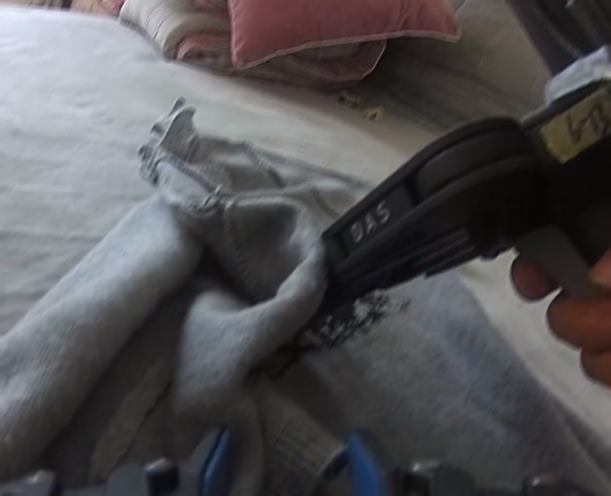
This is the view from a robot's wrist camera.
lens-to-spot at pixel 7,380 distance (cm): 13.6
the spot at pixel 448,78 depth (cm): 109.7
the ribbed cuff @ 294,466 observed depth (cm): 15.4
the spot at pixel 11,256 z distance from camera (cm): 23.3
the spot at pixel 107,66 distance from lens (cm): 72.8
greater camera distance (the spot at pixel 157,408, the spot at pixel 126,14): spot at pixel 126,14
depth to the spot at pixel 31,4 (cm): 193.1
